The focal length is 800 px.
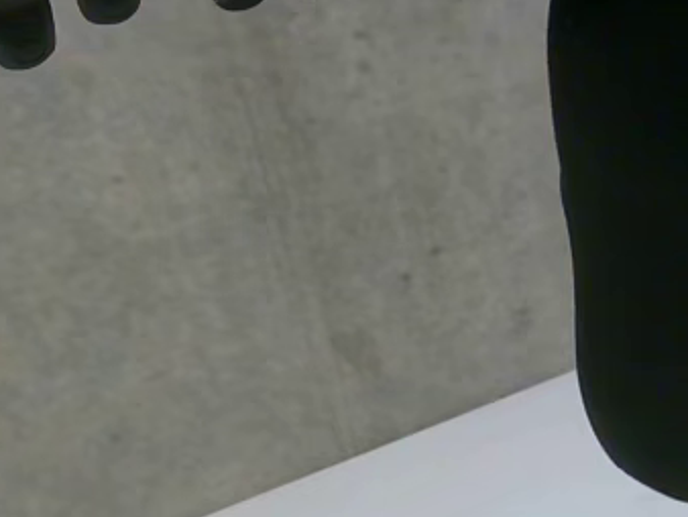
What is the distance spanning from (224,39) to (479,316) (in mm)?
361

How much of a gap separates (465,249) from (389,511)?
0.270m

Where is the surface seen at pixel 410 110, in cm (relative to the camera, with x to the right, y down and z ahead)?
(6.0, -13.7, 76.8)

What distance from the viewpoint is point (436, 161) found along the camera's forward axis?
0.781 metres

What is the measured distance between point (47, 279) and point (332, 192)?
0.267m

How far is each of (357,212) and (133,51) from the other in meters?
0.246

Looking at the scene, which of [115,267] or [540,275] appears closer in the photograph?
[115,267]

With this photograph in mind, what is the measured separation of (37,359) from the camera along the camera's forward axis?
66.2 cm

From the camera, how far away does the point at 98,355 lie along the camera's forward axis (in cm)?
68.0

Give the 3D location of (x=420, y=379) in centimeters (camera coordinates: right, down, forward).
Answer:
(7.4, 12.0, 79.3)

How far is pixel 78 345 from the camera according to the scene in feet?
2.210

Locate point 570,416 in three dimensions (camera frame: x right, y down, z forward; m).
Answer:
(0.211, 0.148, 0.760)

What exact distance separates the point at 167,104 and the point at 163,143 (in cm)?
3.3

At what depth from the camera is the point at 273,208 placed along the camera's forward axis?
0.728m

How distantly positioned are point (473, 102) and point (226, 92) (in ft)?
0.789

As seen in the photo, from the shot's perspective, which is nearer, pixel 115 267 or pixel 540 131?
pixel 115 267

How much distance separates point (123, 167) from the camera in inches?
26.68

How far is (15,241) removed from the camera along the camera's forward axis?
65.0 cm

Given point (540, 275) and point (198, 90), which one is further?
point (540, 275)

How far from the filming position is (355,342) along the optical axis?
2.510ft

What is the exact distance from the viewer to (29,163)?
0.650m
